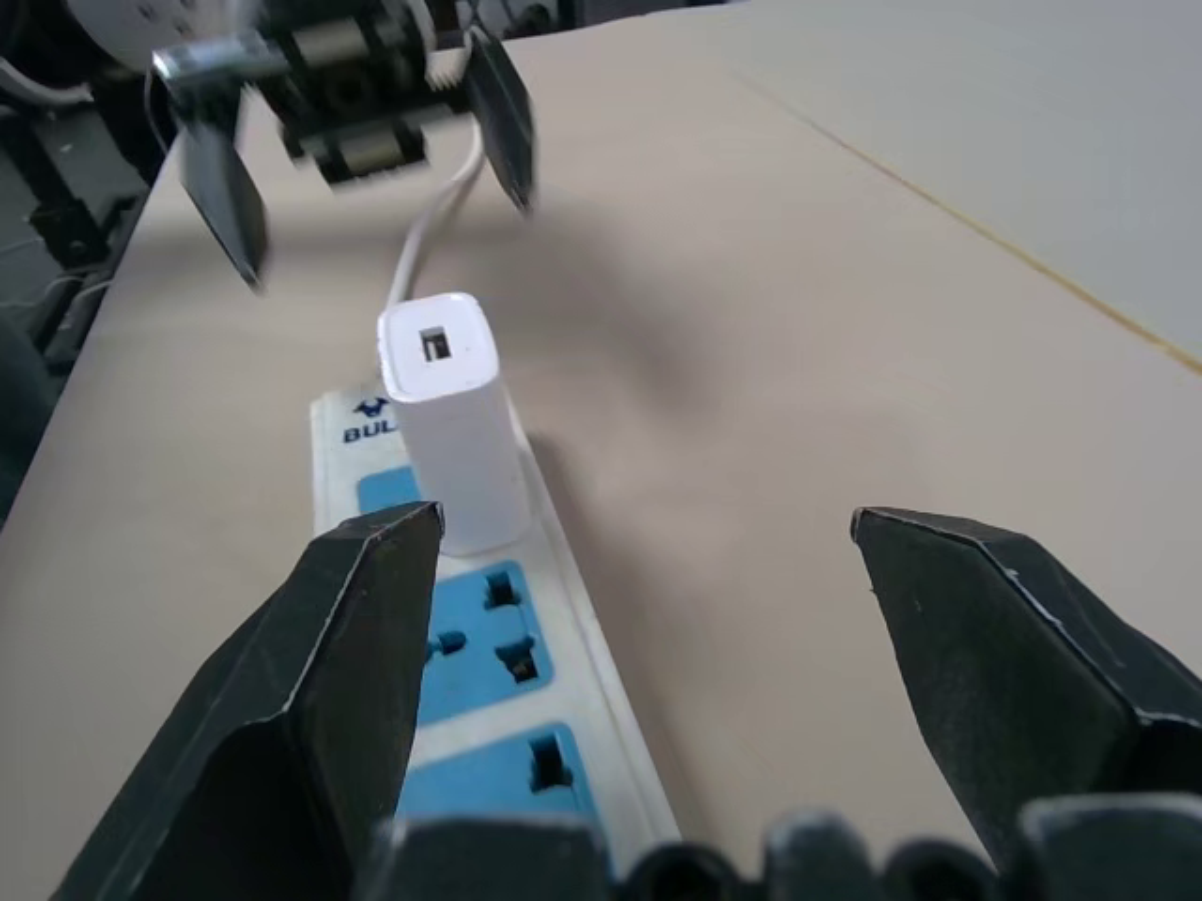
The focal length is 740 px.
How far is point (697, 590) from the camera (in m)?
0.20
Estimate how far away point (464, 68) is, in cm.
23.3
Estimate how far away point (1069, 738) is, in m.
0.06
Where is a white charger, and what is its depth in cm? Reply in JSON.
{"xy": [440, 365], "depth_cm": 15.8}
